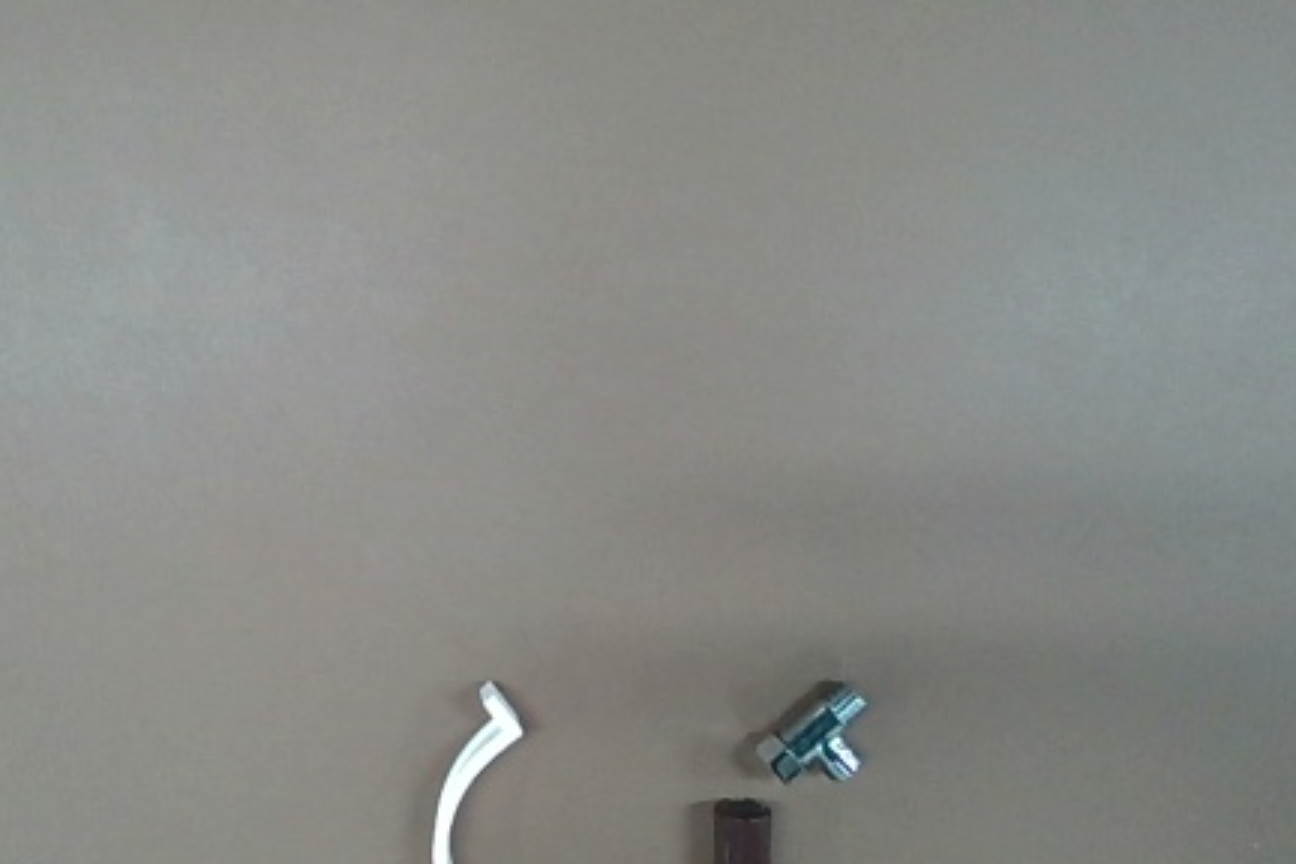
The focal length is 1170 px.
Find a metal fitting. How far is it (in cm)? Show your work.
Pixel: (811, 736)
Opposite edges: (783, 782), (865, 700)
Size in the image = sqrt((865 - 783)^2 + (782 - 700)^2) = 116 px
Physical size: about 5.9 cm
Depth = focal length * physical size / size in the image = 1170 * 5.9 / 116 = 59.5 cm
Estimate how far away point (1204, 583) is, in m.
0.594
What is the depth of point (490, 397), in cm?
59.1
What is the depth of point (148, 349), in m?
0.591
